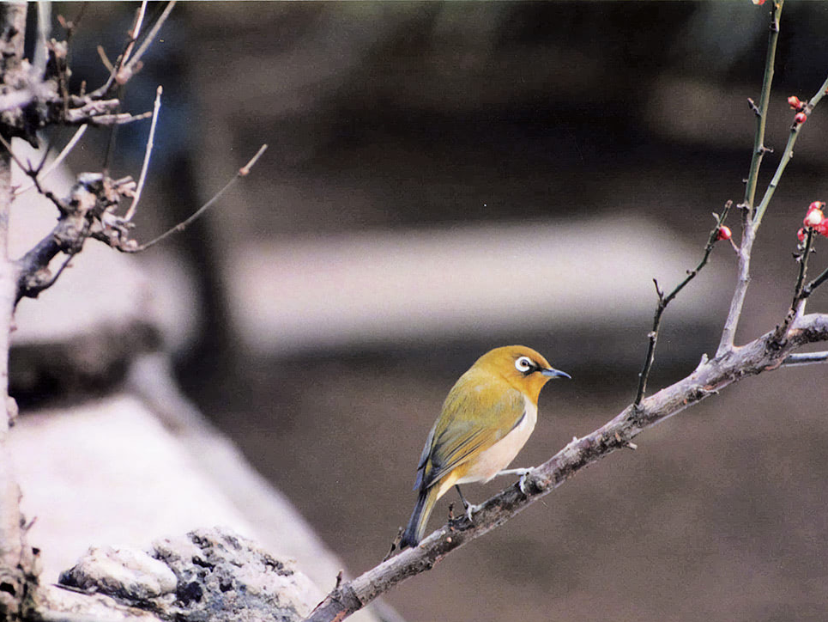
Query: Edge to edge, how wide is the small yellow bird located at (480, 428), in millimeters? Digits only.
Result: 51
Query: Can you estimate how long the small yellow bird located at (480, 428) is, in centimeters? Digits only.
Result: 11.2
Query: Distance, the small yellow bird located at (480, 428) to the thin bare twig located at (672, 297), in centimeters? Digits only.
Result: 12.9
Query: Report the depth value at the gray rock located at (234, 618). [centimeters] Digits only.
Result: 75.7
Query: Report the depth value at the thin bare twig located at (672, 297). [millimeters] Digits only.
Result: 680
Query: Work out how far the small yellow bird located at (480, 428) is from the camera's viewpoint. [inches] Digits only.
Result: 30.0
